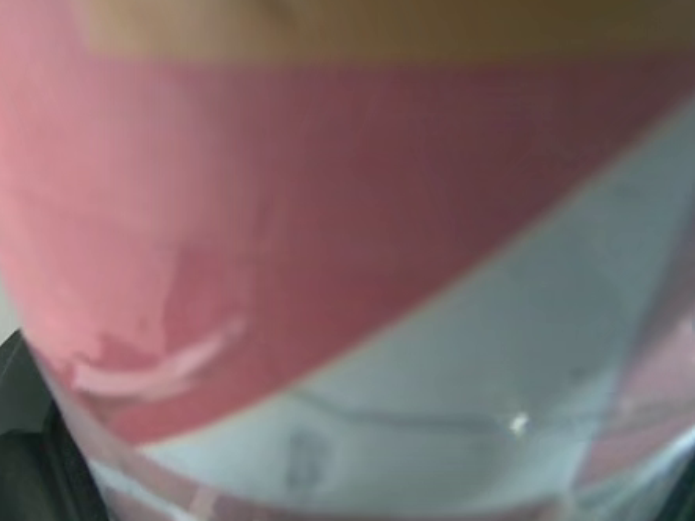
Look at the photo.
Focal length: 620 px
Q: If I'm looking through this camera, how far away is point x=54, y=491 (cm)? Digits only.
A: 6.5
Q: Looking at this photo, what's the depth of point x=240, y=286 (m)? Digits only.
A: 0.053
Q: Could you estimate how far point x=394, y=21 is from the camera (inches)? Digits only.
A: 1.9
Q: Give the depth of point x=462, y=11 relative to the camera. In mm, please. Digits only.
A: 49
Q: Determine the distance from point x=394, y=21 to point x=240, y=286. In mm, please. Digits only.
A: 25
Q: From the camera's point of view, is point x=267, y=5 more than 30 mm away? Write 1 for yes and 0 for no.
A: 1
